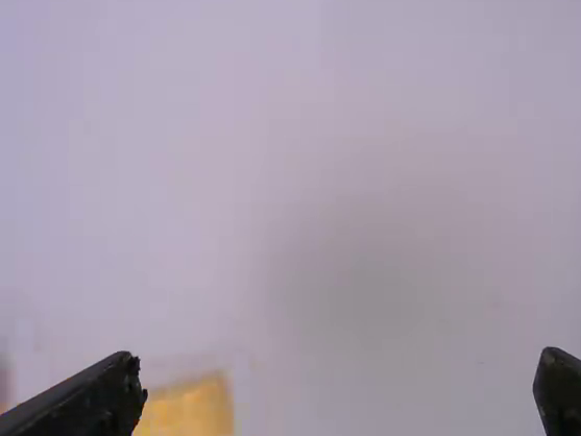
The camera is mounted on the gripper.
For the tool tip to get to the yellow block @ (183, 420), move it 3 inches to the left, 5 inches down and 3 inches forward.
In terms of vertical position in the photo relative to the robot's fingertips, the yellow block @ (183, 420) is further down.
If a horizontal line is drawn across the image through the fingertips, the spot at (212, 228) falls above it.
